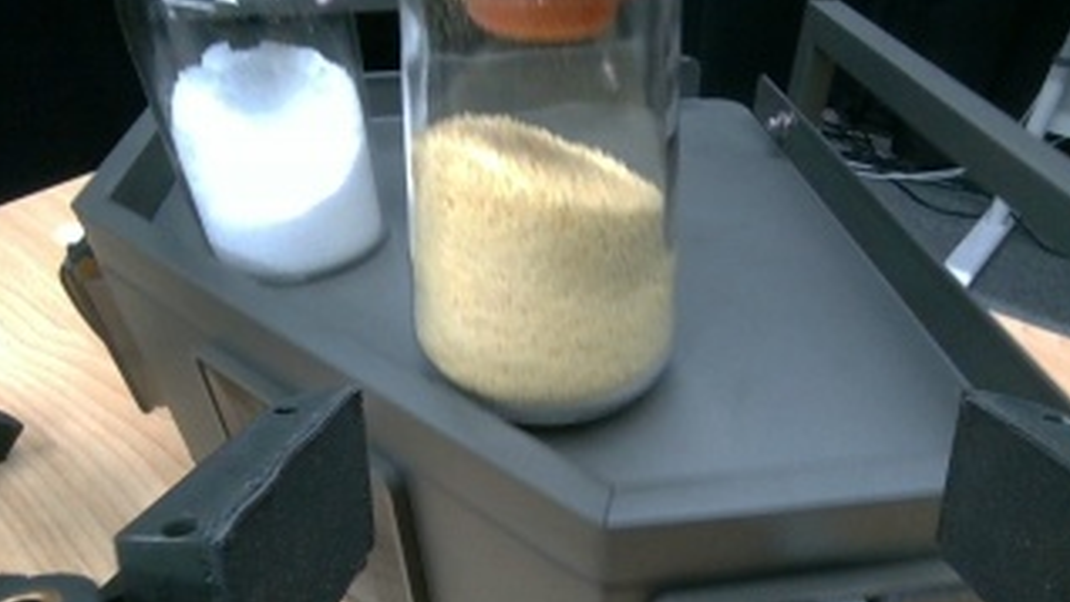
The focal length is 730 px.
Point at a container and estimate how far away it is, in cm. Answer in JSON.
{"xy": [540, 48], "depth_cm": 13.0}
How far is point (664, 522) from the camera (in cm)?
12.7
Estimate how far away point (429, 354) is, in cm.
18.2
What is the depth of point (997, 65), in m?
1.890
